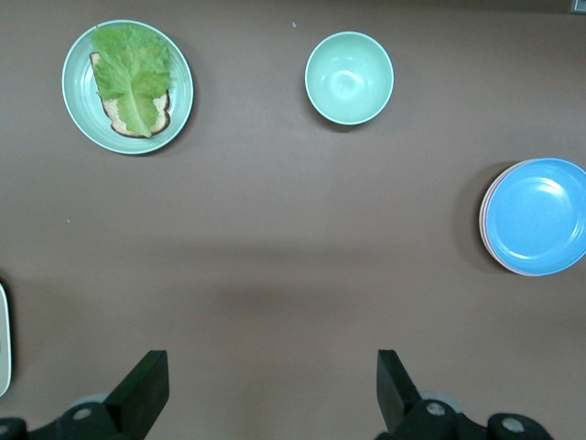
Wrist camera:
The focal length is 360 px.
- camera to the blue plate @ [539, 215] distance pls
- Looks like 0.616 meters.
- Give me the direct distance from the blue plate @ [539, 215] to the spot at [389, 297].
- About 0.298 meters, straight-line.
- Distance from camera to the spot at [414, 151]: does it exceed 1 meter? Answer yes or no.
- no
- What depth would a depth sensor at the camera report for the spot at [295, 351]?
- That's 0.642 meters.
